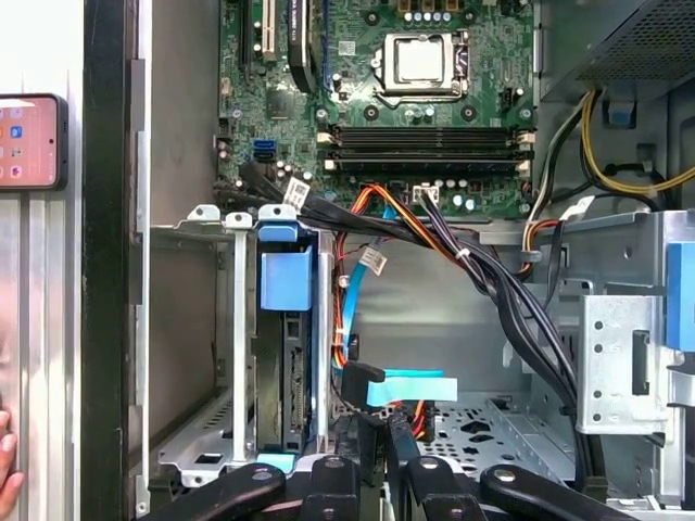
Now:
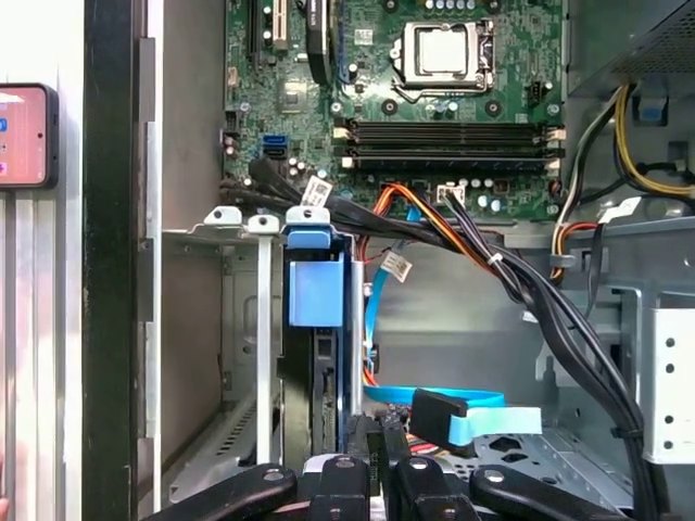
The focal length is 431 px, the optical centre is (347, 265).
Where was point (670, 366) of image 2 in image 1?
[598, 346]
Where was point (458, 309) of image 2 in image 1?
[437, 302]
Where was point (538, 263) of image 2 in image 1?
[510, 258]
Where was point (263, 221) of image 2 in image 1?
[238, 218]
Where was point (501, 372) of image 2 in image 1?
[477, 362]
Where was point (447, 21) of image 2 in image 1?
[425, 32]
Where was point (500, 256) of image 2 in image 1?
[467, 251]
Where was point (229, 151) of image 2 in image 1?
[222, 155]
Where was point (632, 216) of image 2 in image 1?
[585, 213]
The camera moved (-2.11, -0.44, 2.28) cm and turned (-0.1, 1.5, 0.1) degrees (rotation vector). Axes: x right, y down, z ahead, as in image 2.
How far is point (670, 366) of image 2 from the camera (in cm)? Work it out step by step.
Match in image 1: (598, 346)
Lens distortion: small
Without the rotation = (598, 346) rotated by (0.1, -1.5, -0.1) degrees = (583, 344)
Shift in x = 583 - 670 = -87 px
Pixels from centre = 583 - 347 = 236 px
Depth = (focal length * move right - pixels from centre * move ahead) / shift = (431 * (-2.11) - 236 * 2.28) / (-87) = (-909.41 - 538.08) / (-87) = -1447.49 / (-87) = 16.6 cm
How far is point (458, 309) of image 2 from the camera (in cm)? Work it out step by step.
Match in image 1: (437, 302)
Lens distortion: small
Without the rotation = (437, 302) rotated by (0.1, -1.5, -0.1) degrees = (425, 301)
Shift in x = 425 - 458 = -33 px
Pixels from centre = 425 - 347 = 78 px
Depth = (focal length * move right - pixels from centre * move ahead) / shift = (431 * (-2.11) - 78 * 2.28) / (-33) = (-909.41 - 177.84) / (-33) = -1087.25 / (-33) = 32.9 cm
